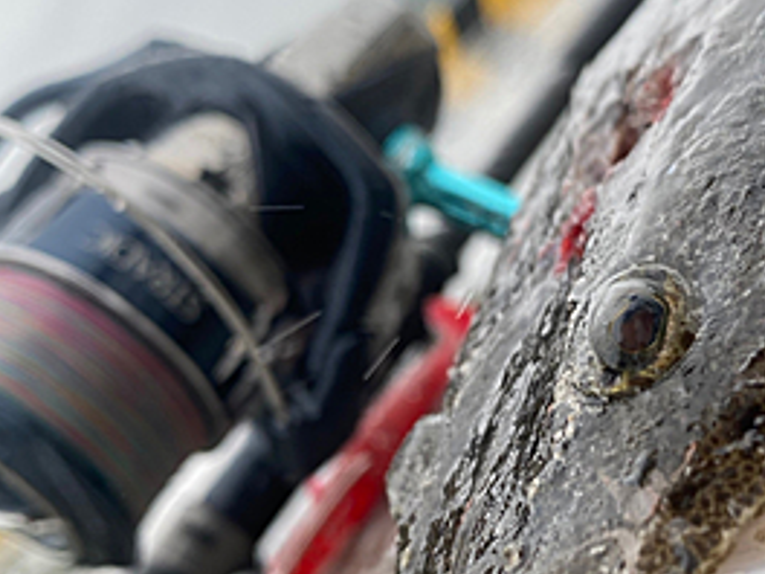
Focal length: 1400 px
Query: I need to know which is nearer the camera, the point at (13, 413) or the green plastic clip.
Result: The point at (13, 413).
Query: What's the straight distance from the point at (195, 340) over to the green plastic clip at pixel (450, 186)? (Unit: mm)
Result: 67 mm.
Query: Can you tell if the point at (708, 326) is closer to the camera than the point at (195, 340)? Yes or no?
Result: Yes.
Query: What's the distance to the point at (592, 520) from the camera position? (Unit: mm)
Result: 114 mm.
